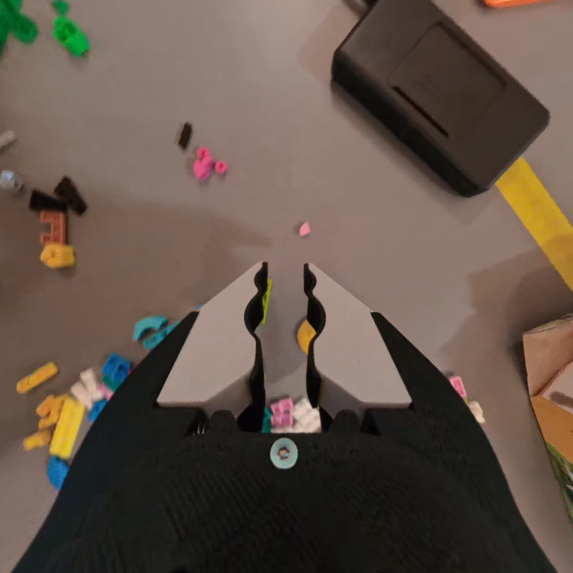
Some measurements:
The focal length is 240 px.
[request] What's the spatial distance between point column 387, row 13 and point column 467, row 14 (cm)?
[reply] 6.6 cm.
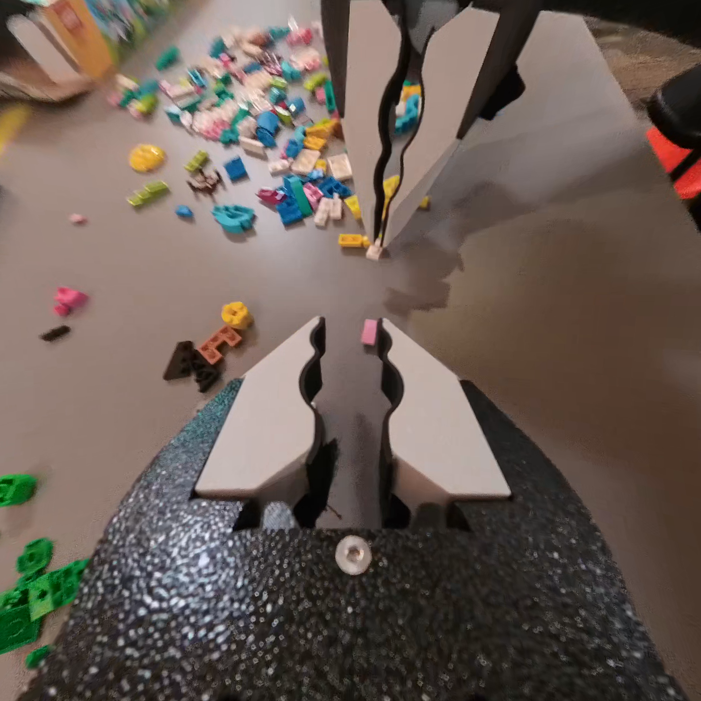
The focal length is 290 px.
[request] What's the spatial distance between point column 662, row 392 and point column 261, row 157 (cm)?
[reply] 32.6 cm.
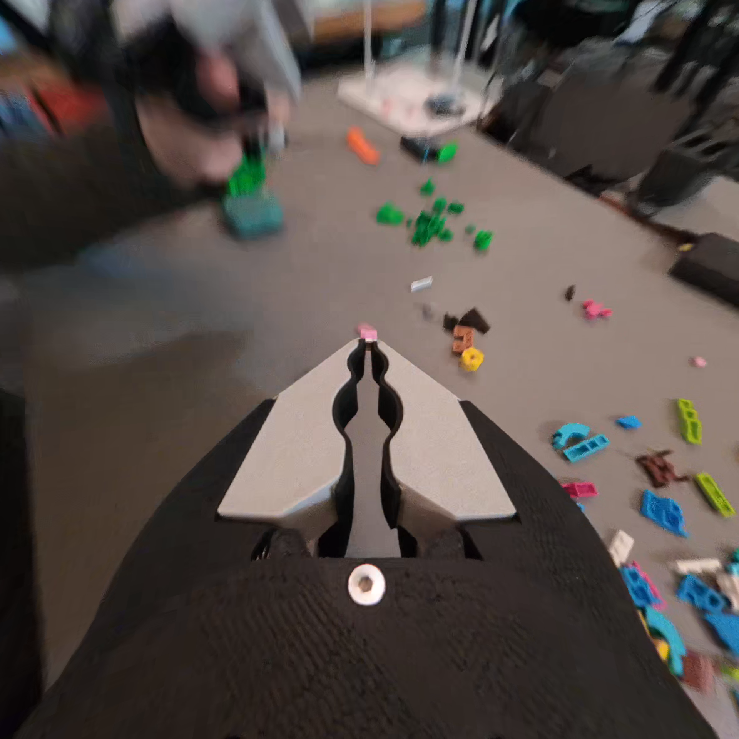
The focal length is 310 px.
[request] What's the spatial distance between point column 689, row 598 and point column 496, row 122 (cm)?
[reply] 63.4 cm.
